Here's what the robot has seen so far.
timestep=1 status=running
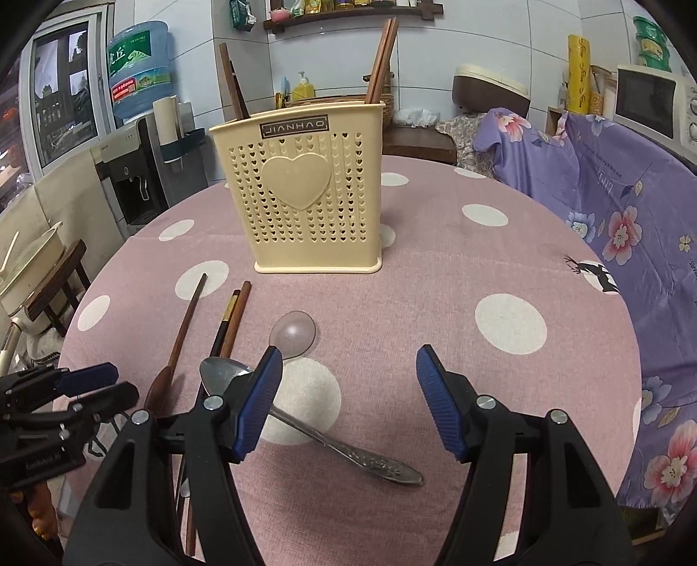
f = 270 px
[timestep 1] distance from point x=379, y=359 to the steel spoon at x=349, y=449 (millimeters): 70
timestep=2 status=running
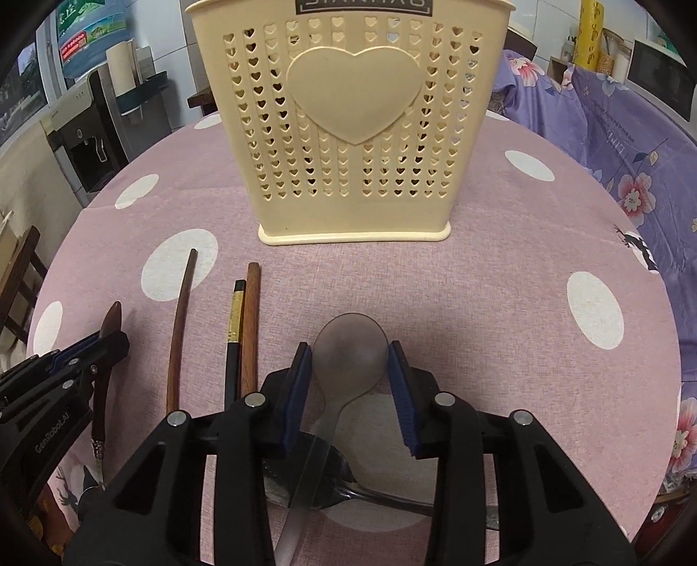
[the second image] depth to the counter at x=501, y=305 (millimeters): 145
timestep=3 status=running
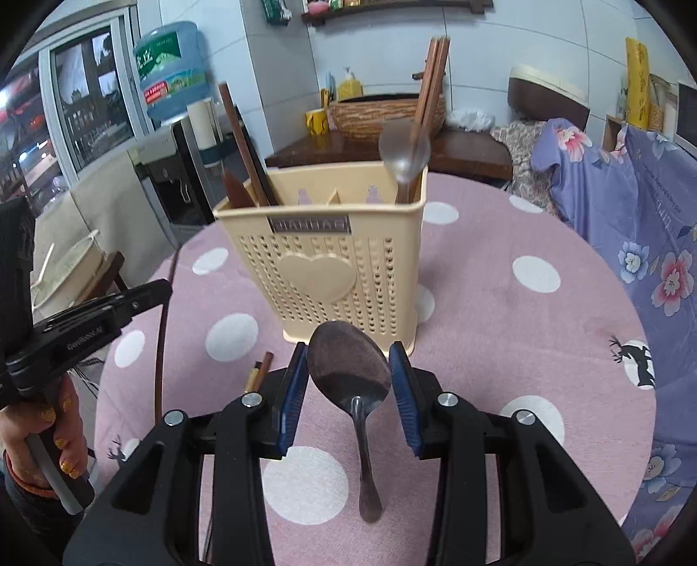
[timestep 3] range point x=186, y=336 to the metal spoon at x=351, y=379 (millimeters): 277
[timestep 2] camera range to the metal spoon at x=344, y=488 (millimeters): 90
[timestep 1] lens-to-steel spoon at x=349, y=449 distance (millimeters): 138
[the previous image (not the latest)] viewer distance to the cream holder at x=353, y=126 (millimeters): 110
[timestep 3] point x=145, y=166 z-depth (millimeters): 786
